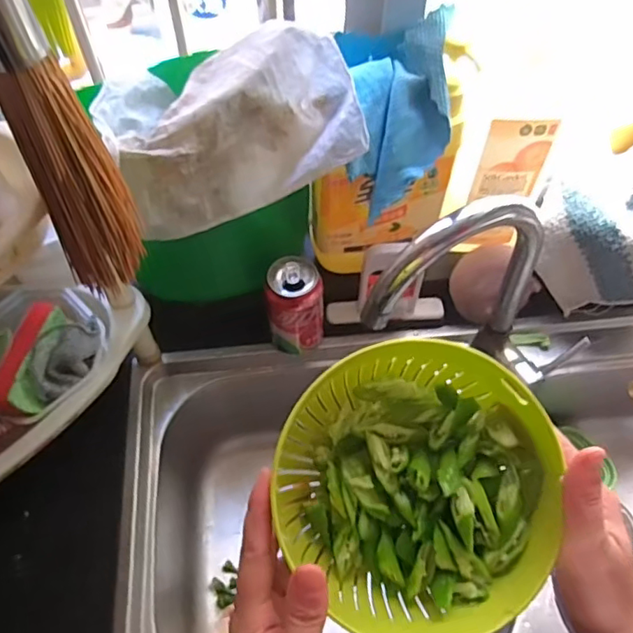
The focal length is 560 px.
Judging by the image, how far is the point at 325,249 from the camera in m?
0.659

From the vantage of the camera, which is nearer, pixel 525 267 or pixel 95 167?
pixel 95 167

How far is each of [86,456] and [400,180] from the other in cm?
46.3

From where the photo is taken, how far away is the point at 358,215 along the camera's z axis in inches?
24.46

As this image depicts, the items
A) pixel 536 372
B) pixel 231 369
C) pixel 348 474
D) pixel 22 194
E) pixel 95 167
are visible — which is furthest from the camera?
pixel 231 369

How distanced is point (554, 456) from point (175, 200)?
38.7cm

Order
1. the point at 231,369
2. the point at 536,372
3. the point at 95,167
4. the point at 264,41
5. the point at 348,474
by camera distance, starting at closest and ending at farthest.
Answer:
the point at 348,474, the point at 95,167, the point at 264,41, the point at 536,372, the point at 231,369

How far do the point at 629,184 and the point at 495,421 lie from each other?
0.499 meters

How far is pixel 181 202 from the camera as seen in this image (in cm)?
52.4

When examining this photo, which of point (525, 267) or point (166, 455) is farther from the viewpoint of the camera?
point (166, 455)

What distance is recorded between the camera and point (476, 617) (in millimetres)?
285

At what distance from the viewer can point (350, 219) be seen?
62.7 centimetres

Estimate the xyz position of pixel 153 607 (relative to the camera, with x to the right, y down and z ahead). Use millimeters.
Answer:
(-163, 289, 525)

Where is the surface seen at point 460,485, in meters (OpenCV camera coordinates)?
(0.081, 0.095, 0.306)

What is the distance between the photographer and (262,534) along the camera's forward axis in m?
0.269

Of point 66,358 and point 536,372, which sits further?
point 536,372

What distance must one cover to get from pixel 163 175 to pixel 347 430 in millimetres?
296

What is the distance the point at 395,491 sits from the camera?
0.312 m

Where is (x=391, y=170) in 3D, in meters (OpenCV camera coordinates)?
(0.070, -0.135, 0.539)

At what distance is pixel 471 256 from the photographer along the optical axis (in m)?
0.659

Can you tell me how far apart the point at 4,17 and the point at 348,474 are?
0.991ft

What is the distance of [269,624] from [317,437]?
0.359 feet

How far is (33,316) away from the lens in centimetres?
54.1
